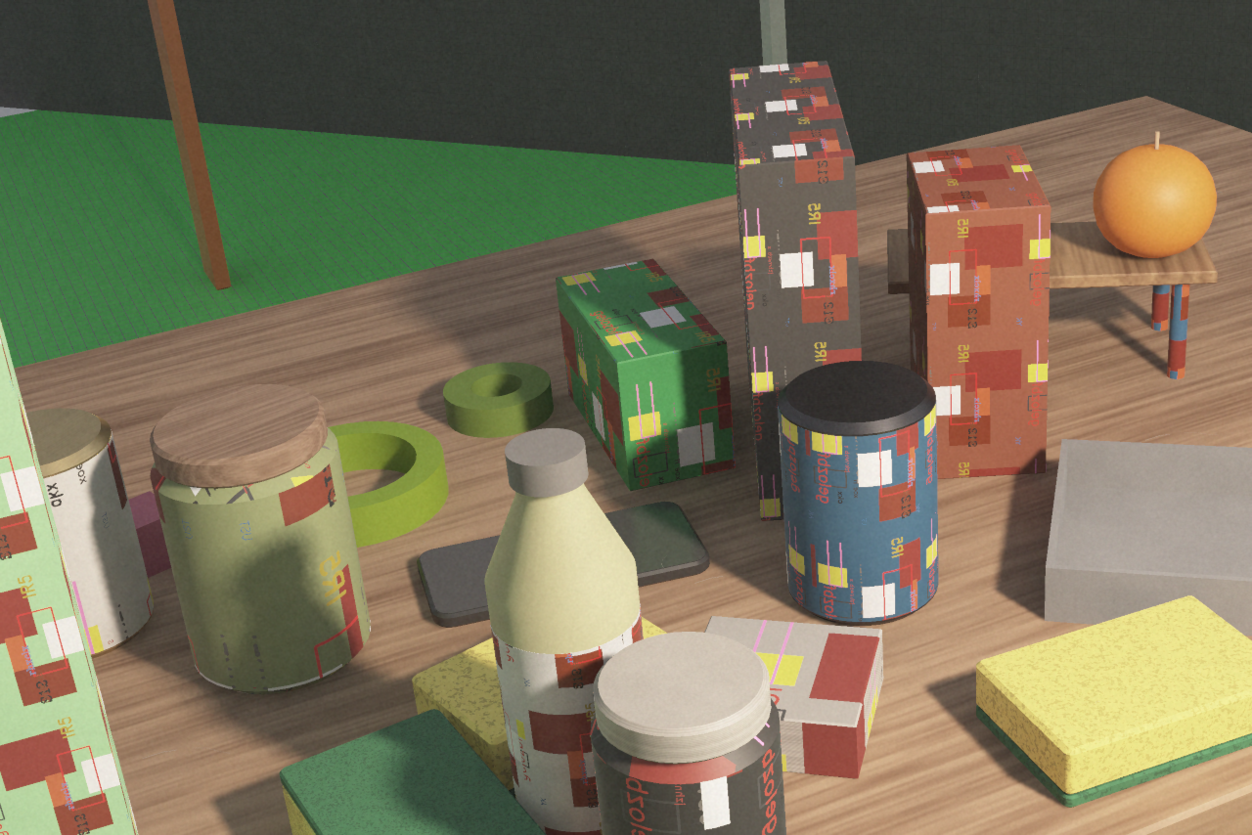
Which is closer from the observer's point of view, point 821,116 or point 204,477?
point 204,477

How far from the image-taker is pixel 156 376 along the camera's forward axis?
3.931 feet

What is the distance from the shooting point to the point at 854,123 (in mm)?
3842

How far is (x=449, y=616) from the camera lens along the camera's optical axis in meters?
0.887

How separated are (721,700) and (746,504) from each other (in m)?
0.361

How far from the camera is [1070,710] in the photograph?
73.9 centimetres

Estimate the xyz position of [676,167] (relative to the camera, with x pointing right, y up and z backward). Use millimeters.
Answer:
(114, 565, -4040)

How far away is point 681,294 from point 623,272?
5.4 centimetres

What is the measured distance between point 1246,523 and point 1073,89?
2.836 meters

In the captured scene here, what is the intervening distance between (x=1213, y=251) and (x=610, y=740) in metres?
0.765

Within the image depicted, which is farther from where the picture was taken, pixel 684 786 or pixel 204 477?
pixel 204 477

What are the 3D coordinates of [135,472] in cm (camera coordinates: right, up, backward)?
(-29.5, -3.3, -107.4)

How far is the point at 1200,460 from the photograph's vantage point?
3.045 feet

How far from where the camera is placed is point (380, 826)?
2.310 feet

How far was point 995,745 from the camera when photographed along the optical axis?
0.770m

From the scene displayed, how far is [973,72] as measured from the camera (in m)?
3.669

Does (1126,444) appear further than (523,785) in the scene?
Yes
